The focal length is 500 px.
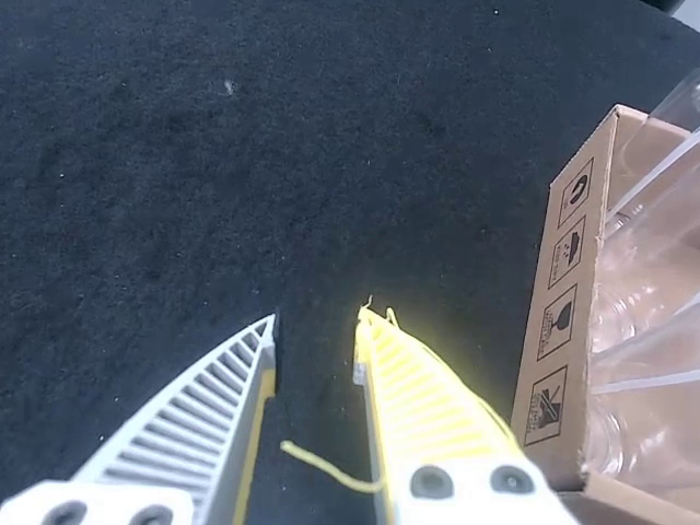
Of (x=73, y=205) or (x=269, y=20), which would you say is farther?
(x=269, y=20)

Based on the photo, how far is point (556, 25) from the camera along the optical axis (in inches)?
12.58

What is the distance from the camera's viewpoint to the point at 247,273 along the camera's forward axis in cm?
20.5

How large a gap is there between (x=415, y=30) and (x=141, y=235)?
0.667 feet

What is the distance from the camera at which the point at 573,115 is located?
11.02 inches

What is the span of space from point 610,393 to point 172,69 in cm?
25.3

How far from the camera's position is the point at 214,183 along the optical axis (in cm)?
22.6

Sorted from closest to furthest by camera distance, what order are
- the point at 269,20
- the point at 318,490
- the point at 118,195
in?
the point at 318,490 < the point at 118,195 < the point at 269,20

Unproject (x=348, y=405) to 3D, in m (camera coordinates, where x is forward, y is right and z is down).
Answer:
(0.183, 0.004, 0.054)

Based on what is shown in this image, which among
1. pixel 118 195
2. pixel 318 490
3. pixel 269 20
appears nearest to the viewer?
pixel 318 490

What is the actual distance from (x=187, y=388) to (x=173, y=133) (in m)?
0.18

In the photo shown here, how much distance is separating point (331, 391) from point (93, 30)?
0.23m

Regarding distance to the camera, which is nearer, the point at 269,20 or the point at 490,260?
the point at 490,260

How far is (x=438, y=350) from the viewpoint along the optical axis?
0.20m

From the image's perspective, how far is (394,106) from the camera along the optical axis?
26.5 cm

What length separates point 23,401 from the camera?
6.67 inches

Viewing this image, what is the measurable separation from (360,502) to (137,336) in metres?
0.10

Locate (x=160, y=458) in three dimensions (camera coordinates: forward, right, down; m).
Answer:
(0.075, -0.027, 0.030)

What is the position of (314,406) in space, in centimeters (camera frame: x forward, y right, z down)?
(18.1, -0.8, 5.4)

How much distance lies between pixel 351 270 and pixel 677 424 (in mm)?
141

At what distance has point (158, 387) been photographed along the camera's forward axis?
0.582 ft

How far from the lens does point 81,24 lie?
10.55 inches

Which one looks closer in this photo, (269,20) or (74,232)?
(74,232)
